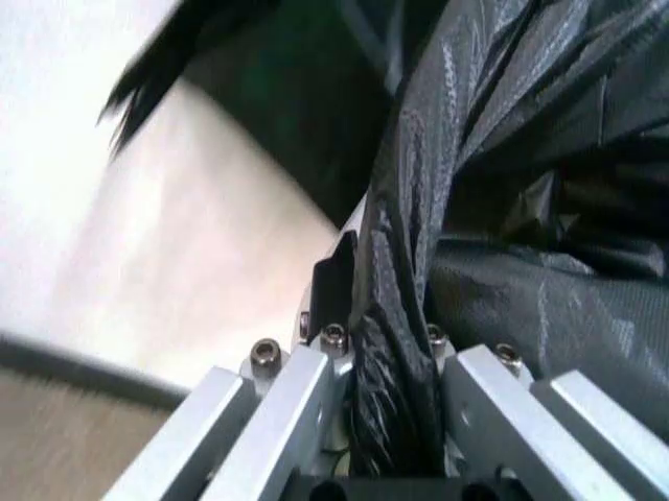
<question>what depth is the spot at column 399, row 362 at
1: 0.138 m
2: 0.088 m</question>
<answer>2</answer>
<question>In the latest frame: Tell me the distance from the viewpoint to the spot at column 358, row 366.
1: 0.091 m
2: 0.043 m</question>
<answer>1</answer>
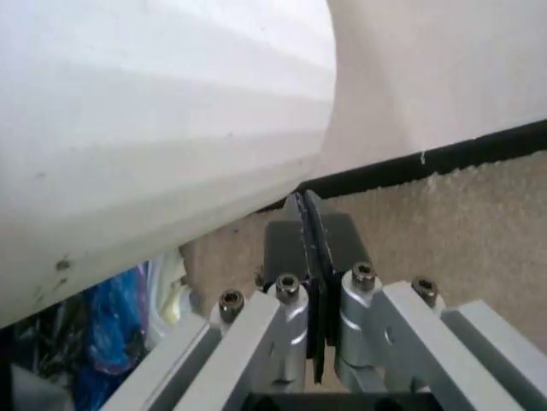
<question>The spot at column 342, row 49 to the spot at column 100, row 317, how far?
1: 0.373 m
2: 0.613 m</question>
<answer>2</answer>
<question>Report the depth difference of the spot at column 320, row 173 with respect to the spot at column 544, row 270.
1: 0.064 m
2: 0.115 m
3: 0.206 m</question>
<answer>3</answer>
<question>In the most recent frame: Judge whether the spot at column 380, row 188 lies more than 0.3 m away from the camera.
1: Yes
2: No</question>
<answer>1</answer>
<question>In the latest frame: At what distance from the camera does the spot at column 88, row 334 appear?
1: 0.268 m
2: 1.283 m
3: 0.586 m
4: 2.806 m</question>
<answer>3</answer>
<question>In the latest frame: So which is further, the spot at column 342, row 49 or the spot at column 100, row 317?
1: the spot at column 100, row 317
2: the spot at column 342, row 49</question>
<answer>1</answer>
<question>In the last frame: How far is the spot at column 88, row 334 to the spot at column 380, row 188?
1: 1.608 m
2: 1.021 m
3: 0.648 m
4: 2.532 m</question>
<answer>3</answer>
